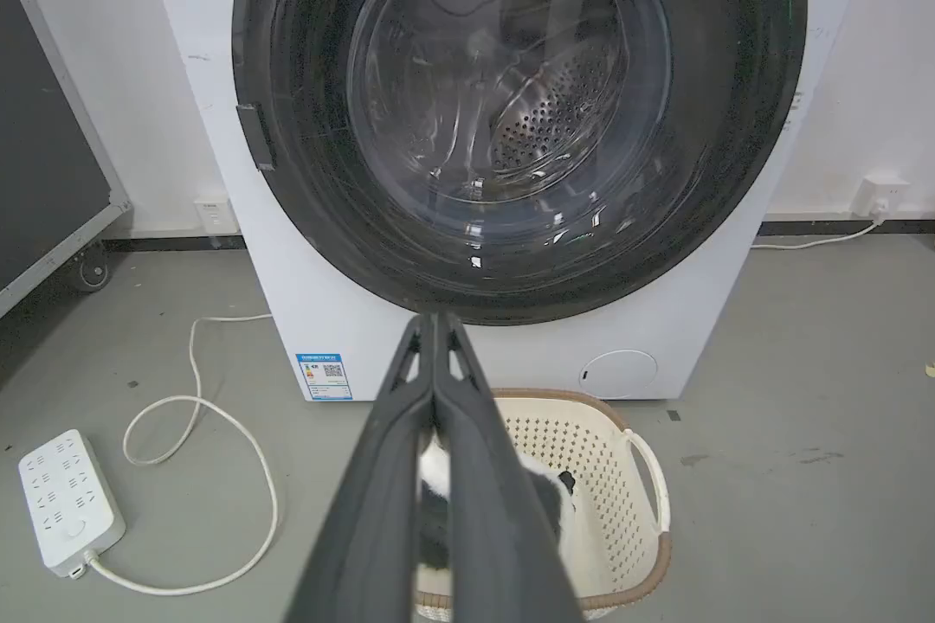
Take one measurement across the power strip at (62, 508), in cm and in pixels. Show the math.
Physical size ≈ 10.7 cm
Edge pixels: (33, 522), (107, 488)
Size in pixels = √((107 − 33)² + (522 − 488)²) = 81 px
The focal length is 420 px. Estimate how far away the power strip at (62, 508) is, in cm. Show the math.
Depth = focal length × physical size ÷ size in pixels = 420 × 10.7 ÷ 81 = 55.5 cm
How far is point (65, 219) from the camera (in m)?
0.93
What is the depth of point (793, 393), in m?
0.70
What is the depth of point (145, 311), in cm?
99.5
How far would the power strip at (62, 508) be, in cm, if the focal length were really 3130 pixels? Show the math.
Depth = focal length × physical size ÷ size in pixels = 3130 × 10.7 ÷ 81 = 413.5 cm
